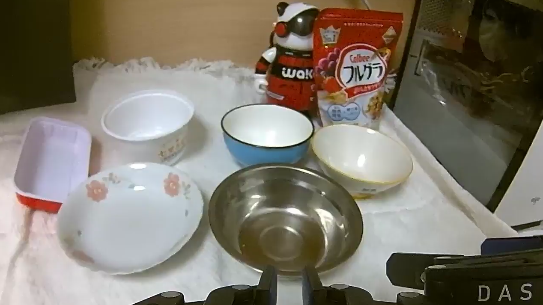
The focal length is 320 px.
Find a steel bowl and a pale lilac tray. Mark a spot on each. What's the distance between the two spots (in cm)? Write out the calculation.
Steel bowl: pixel (289, 218), depth ~ 40.7 cm
Pale lilac tray: pixel (56, 147), depth ~ 41.9 cm
Gap in the image plane ~ 39.2 cm
Depth gap = 41.9 - 40.7 = 1.2 cm
Total distance = sqrt(gap in the image plane**2 + depth gap**2) = sqrt(39.2**2 + 1.2**2) = 39.2 cm
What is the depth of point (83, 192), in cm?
35.9
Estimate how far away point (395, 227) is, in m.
0.426
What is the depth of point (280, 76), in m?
0.522
